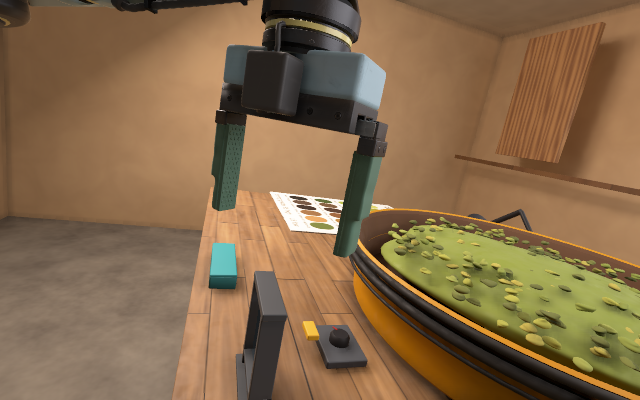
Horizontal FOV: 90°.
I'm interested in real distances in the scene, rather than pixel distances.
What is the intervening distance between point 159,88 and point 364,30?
80.25 inches

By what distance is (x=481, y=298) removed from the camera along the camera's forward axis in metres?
0.767

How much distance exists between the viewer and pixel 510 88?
3487 mm

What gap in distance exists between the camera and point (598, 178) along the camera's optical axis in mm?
2588

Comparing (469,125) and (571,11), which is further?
(469,125)

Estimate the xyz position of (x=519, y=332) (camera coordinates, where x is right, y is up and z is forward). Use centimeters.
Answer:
(42.0, -27.9, 67.3)

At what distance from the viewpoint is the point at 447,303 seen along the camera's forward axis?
0.791m

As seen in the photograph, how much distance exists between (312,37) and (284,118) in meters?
0.053

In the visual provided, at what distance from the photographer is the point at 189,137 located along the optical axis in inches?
118.69

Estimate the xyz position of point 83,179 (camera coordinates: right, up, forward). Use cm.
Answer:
(-212.2, 18.4, 286.3)

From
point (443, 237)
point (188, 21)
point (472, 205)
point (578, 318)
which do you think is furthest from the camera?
point (472, 205)

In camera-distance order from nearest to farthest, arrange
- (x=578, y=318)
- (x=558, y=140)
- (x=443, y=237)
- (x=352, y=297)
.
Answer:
(x=578, y=318) < (x=352, y=297) < (x=443, y=237) < (x=558, y=140)

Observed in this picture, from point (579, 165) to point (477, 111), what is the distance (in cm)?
136.4

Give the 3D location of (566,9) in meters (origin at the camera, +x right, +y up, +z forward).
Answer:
(2.135, 1.650, 2.764)

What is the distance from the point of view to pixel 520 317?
25.96 inches

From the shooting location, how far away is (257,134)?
3.179 meters

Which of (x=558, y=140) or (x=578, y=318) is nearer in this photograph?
(x=578, y=318)

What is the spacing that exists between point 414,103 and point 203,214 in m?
2.569

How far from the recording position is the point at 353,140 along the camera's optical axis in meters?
3.475

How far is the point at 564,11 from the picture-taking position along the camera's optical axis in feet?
9.200

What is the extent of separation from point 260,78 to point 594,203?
10.835ft

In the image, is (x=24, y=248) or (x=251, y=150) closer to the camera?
(x=24, y=248)

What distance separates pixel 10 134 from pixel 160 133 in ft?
3.708
